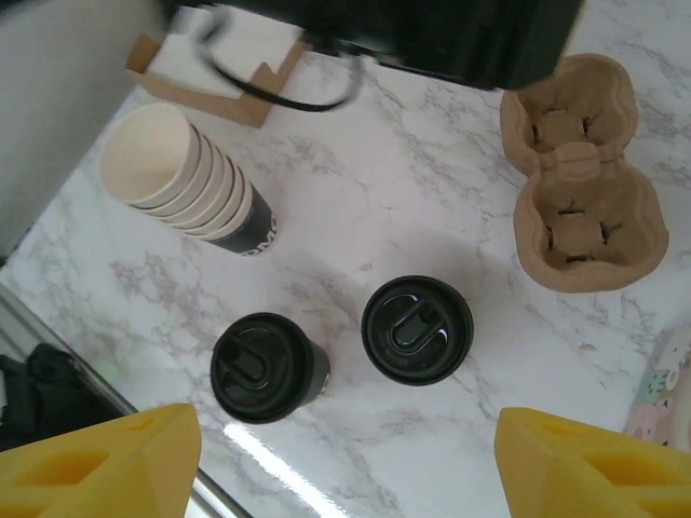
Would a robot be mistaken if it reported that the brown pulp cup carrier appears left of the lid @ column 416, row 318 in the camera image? Yes
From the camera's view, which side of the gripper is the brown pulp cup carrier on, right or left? Right
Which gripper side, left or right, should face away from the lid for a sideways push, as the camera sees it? Left
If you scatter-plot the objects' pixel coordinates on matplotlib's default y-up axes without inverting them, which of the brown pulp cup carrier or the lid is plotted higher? The lid
